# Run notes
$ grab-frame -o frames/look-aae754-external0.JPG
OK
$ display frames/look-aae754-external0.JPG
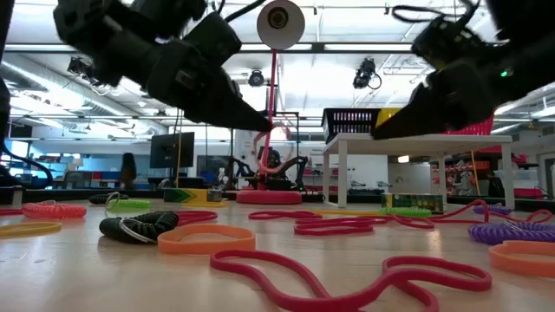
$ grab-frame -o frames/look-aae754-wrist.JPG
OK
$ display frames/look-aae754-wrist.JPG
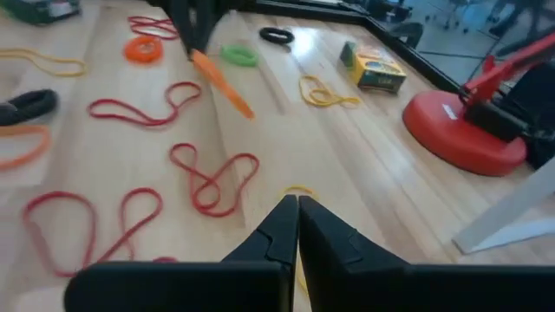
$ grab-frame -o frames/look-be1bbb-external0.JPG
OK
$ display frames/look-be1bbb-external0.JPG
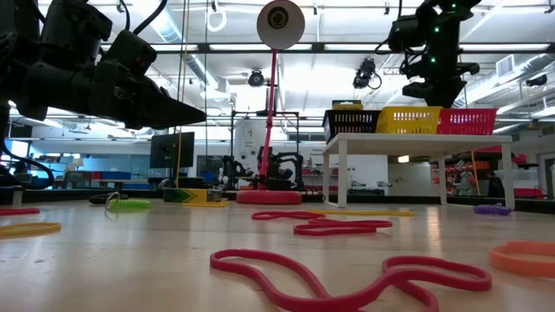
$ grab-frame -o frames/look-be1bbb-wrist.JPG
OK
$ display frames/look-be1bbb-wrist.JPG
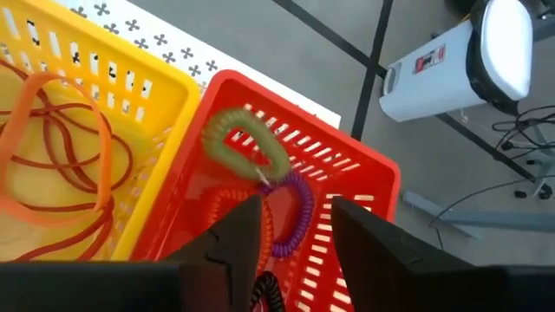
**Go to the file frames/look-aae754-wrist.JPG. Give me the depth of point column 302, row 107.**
13.6 in or so.

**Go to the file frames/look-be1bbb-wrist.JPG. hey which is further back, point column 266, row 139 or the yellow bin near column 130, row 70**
Point column 266, row 139 lies farther out.

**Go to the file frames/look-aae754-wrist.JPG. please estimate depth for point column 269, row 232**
Roughly 2.9 in from the viewpoint.

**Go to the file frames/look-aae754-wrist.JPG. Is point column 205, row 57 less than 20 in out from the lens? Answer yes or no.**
Yes.

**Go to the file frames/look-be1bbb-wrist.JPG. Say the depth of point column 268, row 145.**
Maybe 5.8 in.

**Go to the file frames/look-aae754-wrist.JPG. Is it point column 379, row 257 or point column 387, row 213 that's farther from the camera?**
Point column 387, row 213, I'd say.

